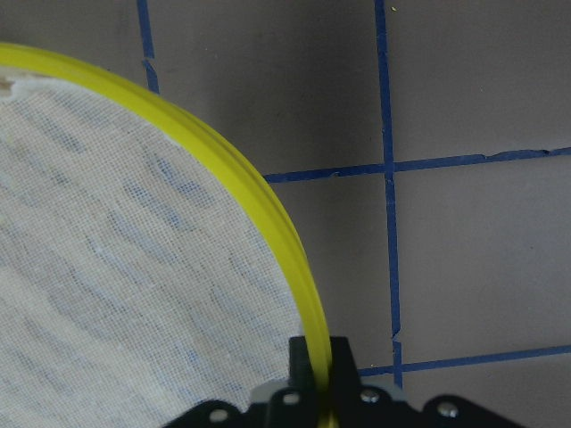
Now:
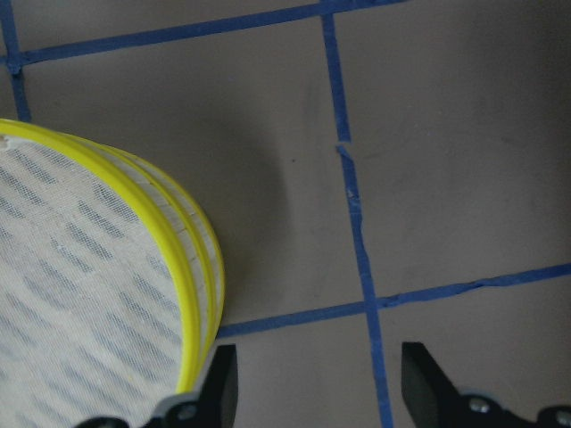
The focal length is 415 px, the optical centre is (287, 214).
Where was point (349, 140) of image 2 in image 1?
[152, 57]
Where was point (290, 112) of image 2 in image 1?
[106, 31]
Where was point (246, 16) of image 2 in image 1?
out of view
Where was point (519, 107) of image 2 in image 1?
[289, 40]
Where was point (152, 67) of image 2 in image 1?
out of view
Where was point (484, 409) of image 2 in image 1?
on the gripper
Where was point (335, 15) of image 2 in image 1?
out of view
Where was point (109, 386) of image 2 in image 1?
out of view
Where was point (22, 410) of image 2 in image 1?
out of view
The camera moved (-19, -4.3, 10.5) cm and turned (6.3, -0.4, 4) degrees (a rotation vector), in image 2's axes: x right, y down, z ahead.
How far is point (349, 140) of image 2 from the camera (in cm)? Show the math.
In image 1: (152, 57)
Lens distortion: small
Corrected for the turn = (152, 57) rotated by (-6.3, 0.4, -4) degrees = (151, 117)
Shift in x = 151 − 349 = -198 px
Pixels from centre = 151 − 287 = -136 px
Depth = (focal length × move right − pixels from centre × move ahead) ÷ shift = (415 × (-19) − (-136) × 10.5) ÷ (-198) = (-7885 − (-1428)) ÷ (-198) = -6457 ÷ (-198) = 32.6 cm
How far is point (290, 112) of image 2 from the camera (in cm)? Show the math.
In image 1: (106, 31)
Lens distortion: small
Corrected for the turn = (106, 31) rotated by (-6.3, 0.4, -4) degrees = (106, 96)
Shift in x = 106 − 290 = -184 px
Pixels from centre = 106 − 287 = -181 px
Depth = (focal length × move right − pixels from centre × move ahead) ÷ shift = (415 × (-19) − (-181) × 10.5) ÷ (-184) = (-7885 − (-1900.5)) ÷ (-184) = -5984.5 ÷ (-184) = 32.5 cm
